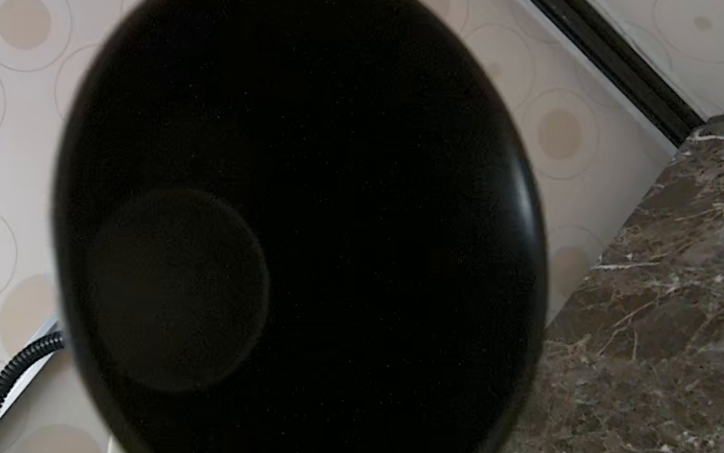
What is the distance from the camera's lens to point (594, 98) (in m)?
0.849

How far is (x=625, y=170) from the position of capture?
85.7 cm

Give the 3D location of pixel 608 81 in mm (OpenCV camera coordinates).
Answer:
(293, -167, 844)

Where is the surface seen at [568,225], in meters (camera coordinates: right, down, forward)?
(0.245, 0.000, 0.833)

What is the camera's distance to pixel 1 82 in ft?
2.083

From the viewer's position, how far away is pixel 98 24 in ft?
2.195

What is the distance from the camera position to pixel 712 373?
1.764 ft

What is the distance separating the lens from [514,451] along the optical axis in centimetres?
64.4

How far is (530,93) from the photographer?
32.46 inches

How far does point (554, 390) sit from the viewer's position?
0.666 m

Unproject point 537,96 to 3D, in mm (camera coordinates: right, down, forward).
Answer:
(207, -150, 827)

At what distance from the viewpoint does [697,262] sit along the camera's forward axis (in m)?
0.642

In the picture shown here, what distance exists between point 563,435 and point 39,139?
603 millimetres
